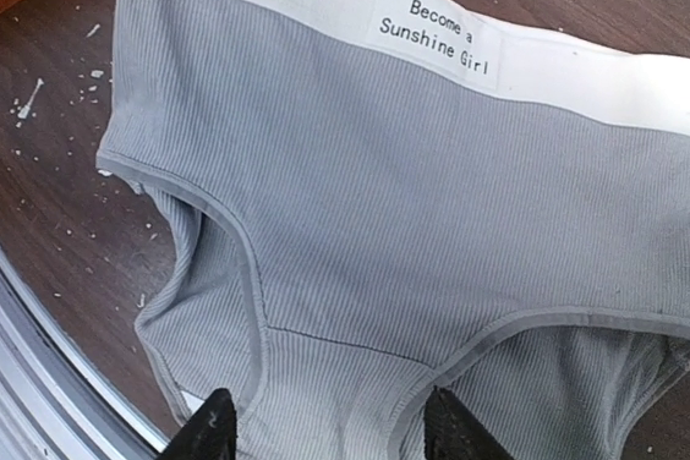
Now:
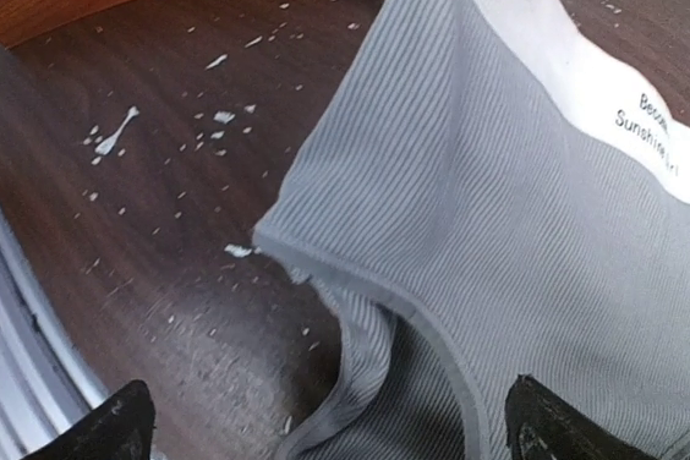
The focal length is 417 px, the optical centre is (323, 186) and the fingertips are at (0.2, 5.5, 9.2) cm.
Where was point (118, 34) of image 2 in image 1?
[28, 21]
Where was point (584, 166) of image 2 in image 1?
[346, 72]
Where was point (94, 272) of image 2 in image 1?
[22, 208]
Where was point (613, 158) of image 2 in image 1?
[381, 62]
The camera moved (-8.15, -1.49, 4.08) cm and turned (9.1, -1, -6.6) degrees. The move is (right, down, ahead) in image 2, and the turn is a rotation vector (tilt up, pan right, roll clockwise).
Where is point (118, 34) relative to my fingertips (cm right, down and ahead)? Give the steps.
Same point in image 1: (28, 21)
Lens distortion: too large to triangulate
Depth ≈ 24.3 cm
Right of the camera ≈ -13.8 cm
Down from the camera ≈ -10.2 cm
Offset = (right, down, depth) − fingertips = (-13.8, -10.2, 24.3) − (0.2, 5.5, 9.2) = (-14.0, -15.7, 15.1) cm
Is that point where the fingertips would close? no
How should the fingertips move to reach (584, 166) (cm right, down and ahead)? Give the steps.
Same point in image 1: (346, 72)
Lens distortion: too large to triangulate
Depth ≈ 14.7 cm
Right of the camera ≈ 10.6 cm
Down from the camera ≈ -0.8 cm
Offset = (right, down, depth) − fingertips = (10.6, -0.8, 14.7) − (0.2, 5.5, 9.2) = (10.4, -6.3, 5.5) cm
Is that point where the fingertips would close? no
